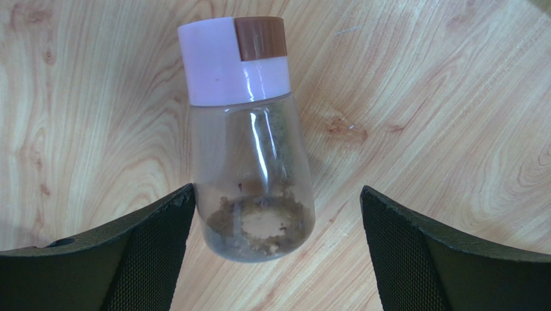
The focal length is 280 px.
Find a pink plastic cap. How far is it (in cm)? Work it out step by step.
Position in the image: (228, 81)
Endpoints: (227, 17), (242, 102)
Size in the image = √((242 − 227)² + (102 − 17)²) = 86 px
Actual size ≈ 3.1 cm
Distance = focal length × actual size / size in the image = 280 × 3.1 / 86 = 10.1 cm
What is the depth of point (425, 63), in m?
0.15
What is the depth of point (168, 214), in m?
0.11
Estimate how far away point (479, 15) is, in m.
0.14
